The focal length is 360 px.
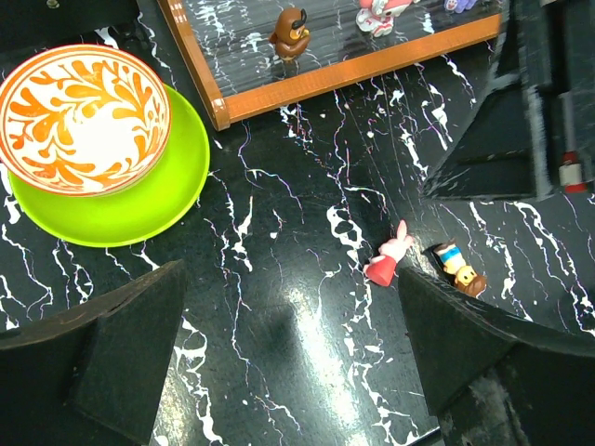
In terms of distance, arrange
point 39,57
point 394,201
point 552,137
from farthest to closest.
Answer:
1. point 394,201
2. point 39,57
3. point 552,137

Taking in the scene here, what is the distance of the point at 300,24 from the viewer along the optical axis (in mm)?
288

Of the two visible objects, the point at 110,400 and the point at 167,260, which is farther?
the point at 167,260

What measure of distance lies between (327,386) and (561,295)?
0.237 m

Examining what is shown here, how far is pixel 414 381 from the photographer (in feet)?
0.975

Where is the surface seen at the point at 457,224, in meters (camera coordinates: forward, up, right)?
(0.337, 0.002, 0.149)

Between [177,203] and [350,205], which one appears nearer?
[177,203]

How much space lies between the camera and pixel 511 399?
0.074m

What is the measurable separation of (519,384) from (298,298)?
234mm

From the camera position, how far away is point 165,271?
12.7 centimetres

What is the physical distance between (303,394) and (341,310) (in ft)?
0.236

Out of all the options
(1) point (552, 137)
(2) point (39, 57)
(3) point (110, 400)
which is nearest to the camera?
(3) point (110, 400)

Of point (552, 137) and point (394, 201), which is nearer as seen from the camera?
point (552, 137)

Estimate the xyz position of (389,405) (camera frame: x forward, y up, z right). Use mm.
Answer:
(290, -144, 73)

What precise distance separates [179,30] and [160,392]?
28.0 centimetres

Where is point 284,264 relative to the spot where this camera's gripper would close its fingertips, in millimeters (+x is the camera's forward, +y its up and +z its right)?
(155, -12, -10)

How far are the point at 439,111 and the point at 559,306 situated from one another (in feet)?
0.715

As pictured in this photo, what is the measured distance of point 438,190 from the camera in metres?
0.229

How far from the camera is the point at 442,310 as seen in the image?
0.352 feet

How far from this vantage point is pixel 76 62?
0.263m

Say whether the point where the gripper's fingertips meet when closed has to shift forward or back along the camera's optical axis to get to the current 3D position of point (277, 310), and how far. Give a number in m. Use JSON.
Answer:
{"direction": "forward", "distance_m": 0.145}

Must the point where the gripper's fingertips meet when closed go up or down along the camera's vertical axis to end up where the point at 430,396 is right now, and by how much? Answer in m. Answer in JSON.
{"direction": "down", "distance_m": 0.035}

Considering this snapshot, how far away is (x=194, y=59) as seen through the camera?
0.956ft

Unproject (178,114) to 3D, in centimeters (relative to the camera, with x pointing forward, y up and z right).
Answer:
(31.0, 9.6, -10.3)

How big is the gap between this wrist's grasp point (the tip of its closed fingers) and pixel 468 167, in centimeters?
13.0

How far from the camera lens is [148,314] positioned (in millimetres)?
108
